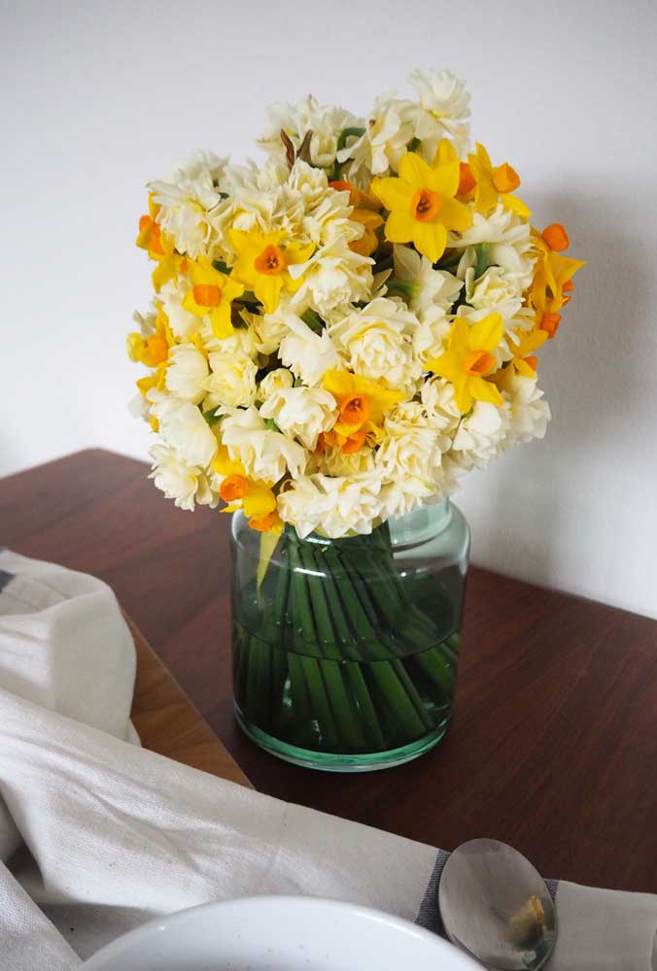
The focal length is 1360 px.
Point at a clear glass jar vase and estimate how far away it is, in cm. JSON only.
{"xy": [350, 640], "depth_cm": 73.0}
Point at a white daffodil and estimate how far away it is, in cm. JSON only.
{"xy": [331, 504], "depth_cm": 64.7}
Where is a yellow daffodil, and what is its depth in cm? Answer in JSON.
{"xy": [423, 203], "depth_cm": 63.7}
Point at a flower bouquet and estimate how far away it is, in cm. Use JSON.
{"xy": [346, 396], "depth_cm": 63.9}
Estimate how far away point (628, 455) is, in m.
0.893
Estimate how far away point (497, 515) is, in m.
0.973
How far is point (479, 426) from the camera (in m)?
0.650
